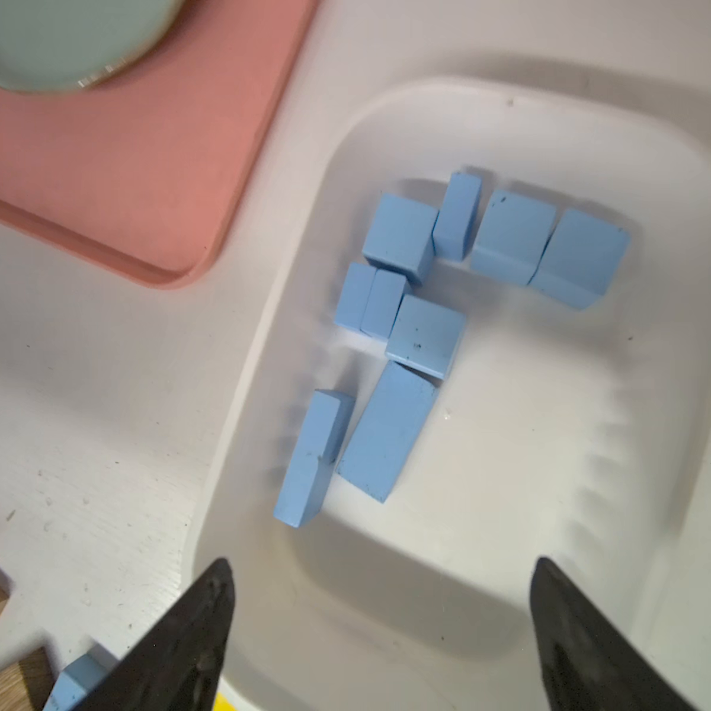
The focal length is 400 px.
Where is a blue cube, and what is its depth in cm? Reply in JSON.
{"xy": [518, 220], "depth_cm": 18.2}
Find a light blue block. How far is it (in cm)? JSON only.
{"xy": [399, 406], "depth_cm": 19.9}
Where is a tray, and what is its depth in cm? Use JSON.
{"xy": [553, 463], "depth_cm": 19.7}
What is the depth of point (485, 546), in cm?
19.9
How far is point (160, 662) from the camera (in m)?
0.065
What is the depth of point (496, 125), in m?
0.167
